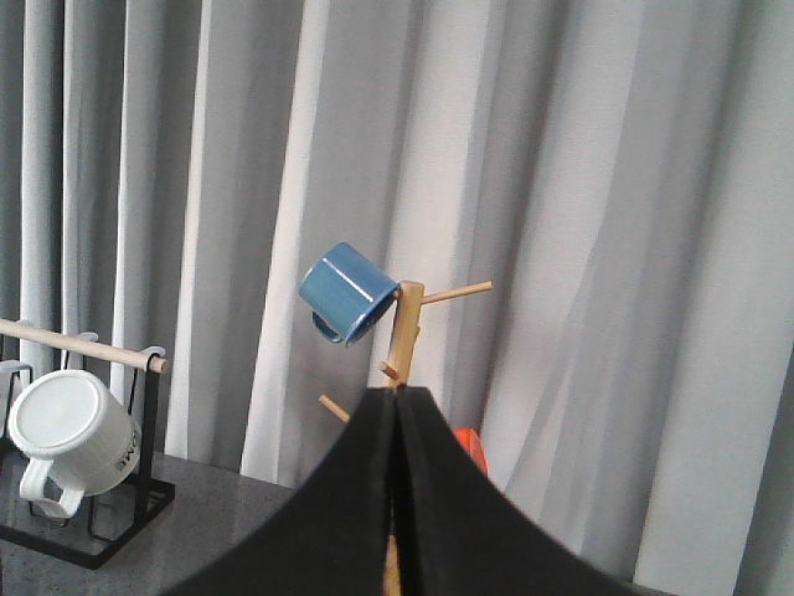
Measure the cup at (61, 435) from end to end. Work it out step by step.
Real size ≈ 12.0 cm
Endpoints: (27, 386), (101, 492)
Apparent size = √((101 − 27)² + (492 − 386)²) = 129 px
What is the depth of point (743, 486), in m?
0.58
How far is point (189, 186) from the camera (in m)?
0.72
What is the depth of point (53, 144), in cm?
73.9
